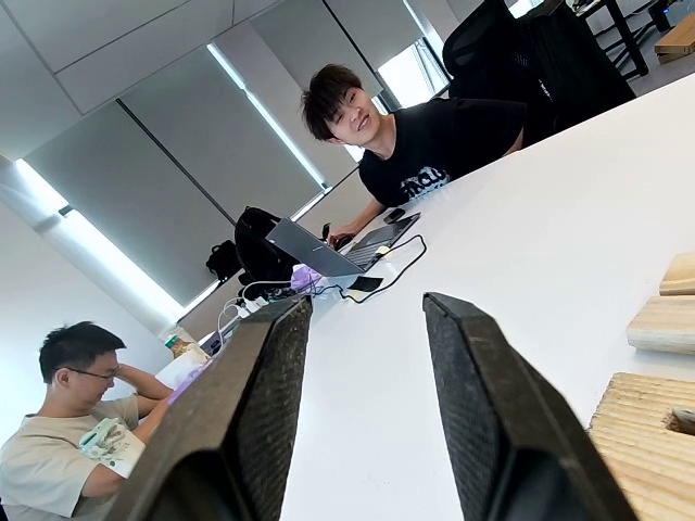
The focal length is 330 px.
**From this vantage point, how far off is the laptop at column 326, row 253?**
860 mm

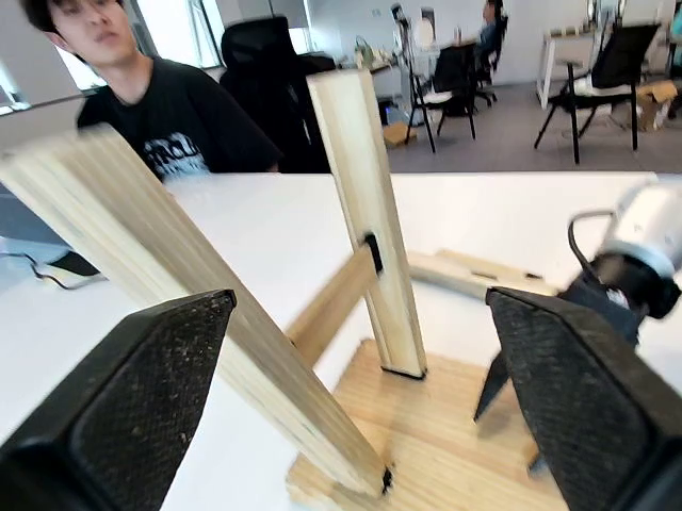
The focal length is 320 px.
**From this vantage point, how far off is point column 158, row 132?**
882 mm

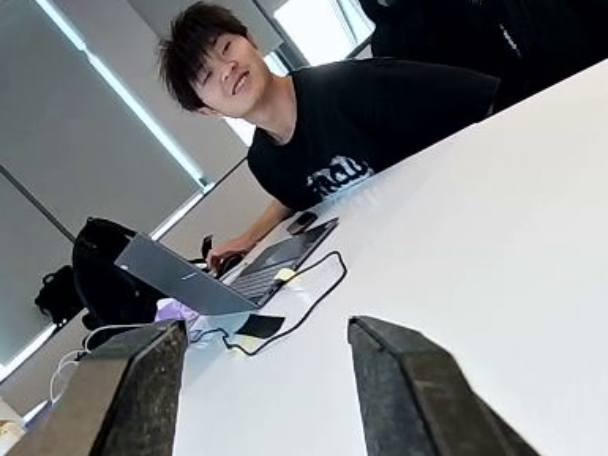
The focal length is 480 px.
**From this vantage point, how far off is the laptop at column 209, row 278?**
820 mm

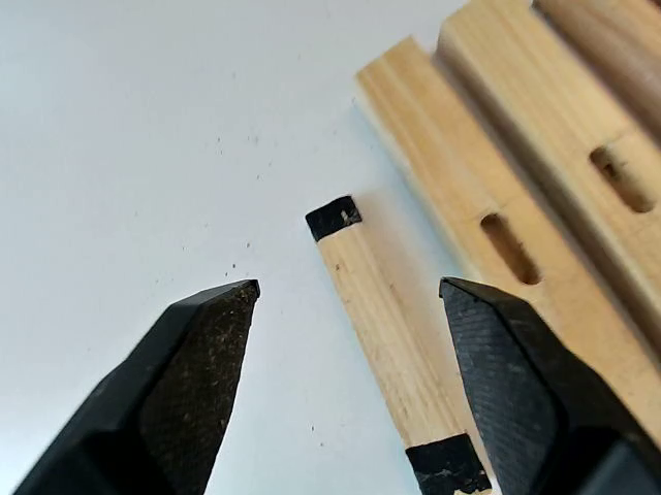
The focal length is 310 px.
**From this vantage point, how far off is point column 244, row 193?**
173 mm

